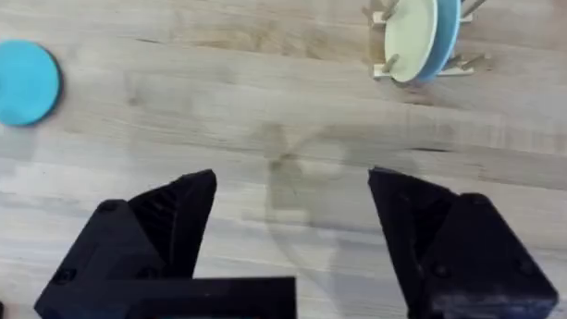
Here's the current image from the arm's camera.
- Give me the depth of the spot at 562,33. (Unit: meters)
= 0.435
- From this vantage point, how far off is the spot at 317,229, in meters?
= 0.456
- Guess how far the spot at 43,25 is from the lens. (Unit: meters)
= 0.464
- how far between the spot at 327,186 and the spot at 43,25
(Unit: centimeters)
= 44.5
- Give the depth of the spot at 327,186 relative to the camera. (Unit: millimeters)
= 454
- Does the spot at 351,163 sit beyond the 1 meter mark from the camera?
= No.
